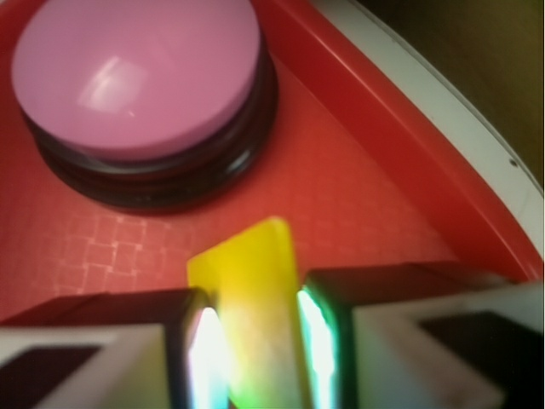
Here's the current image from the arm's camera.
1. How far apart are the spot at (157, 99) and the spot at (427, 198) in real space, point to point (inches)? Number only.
3.7
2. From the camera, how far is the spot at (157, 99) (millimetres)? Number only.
69
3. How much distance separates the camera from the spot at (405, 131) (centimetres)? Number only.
9.4
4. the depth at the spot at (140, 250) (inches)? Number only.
3.6
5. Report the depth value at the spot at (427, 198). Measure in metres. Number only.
0.099
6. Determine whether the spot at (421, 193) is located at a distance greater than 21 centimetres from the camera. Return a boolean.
False
